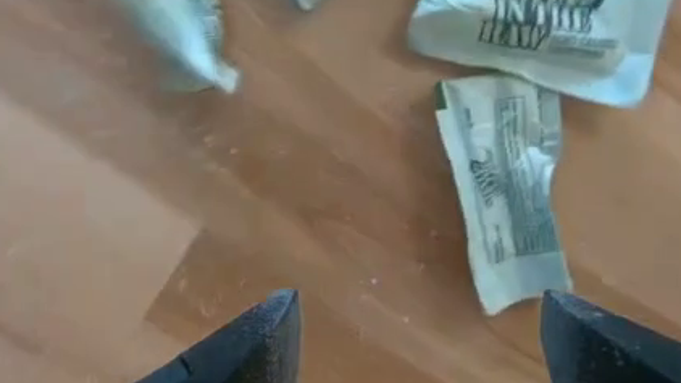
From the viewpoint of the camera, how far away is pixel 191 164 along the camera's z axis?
0.461 feet

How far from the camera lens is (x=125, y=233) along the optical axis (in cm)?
14.4

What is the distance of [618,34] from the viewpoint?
0.129 metres

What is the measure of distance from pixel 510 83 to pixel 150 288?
0.363 feet

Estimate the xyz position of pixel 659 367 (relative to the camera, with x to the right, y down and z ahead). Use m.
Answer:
(0.043, 0.024, 0.066)

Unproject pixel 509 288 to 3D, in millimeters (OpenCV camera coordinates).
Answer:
(46, 27, 140)

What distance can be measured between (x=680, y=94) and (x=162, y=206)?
0.462 feet

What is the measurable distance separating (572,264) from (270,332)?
0.097 m

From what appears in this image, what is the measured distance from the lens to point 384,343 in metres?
0.149

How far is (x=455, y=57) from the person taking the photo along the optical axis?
134 mm

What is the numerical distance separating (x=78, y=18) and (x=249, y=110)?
0.046m

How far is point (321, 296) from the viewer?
0.147 m

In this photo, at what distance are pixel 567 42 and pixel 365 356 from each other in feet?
0.330

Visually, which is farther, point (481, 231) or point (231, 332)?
point (481, 231)

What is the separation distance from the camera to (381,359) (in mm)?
150

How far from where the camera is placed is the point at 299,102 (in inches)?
5.39

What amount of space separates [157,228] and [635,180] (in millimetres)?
130

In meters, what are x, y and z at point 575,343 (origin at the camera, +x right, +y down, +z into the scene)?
(0.040, 0.026, 0.086)

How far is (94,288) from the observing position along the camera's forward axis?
148 mm

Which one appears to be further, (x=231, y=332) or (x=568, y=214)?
(x=568, y=214)

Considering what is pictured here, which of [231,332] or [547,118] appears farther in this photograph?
[547,118]
